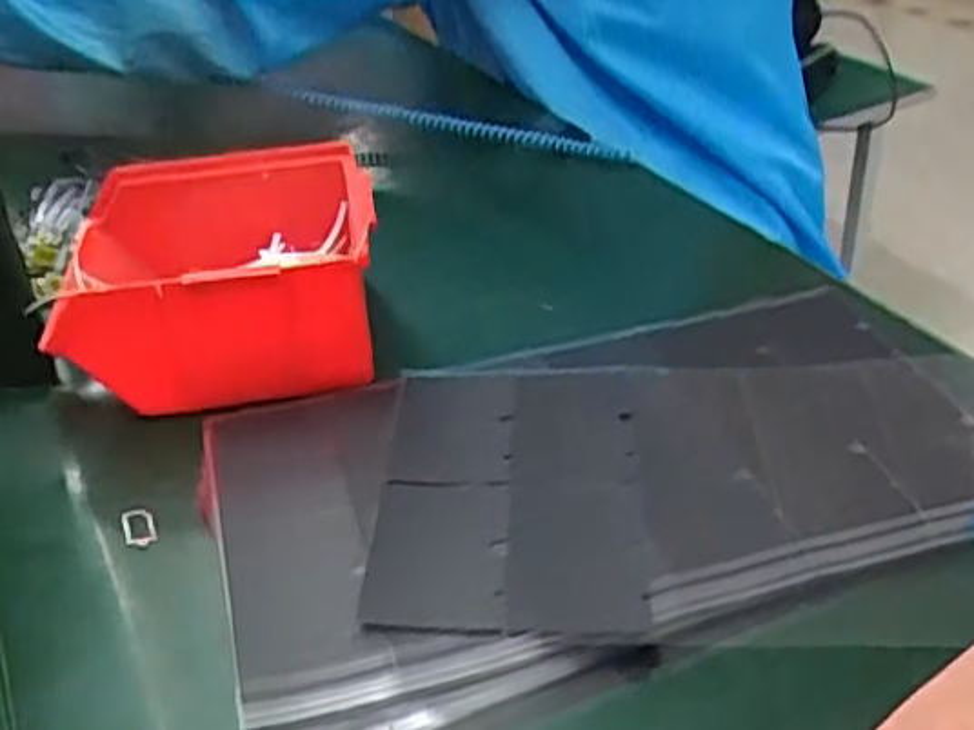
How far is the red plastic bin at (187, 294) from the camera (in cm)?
46.9
